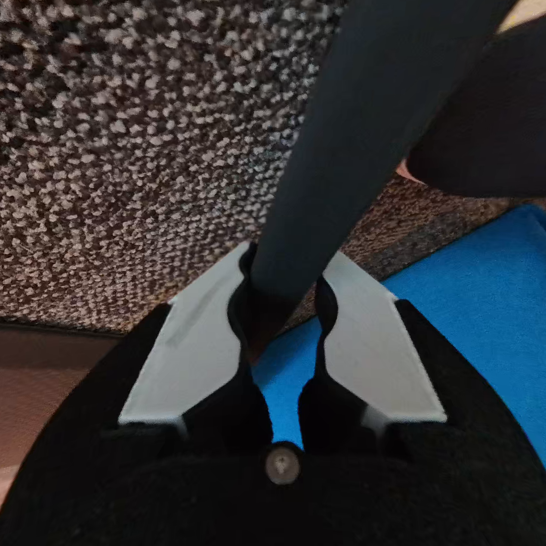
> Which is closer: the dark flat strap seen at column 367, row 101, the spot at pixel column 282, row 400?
The nearer one is the dark flat strap seen at column 367, row 101.
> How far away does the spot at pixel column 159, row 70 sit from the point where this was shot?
It's roughly 12 centimeters from the lens.
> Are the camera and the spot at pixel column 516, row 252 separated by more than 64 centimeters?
No
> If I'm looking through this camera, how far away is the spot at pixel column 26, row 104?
Close to 12 centimeters.
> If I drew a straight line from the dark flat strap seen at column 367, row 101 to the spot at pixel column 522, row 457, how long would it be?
I get 7 centimeters.
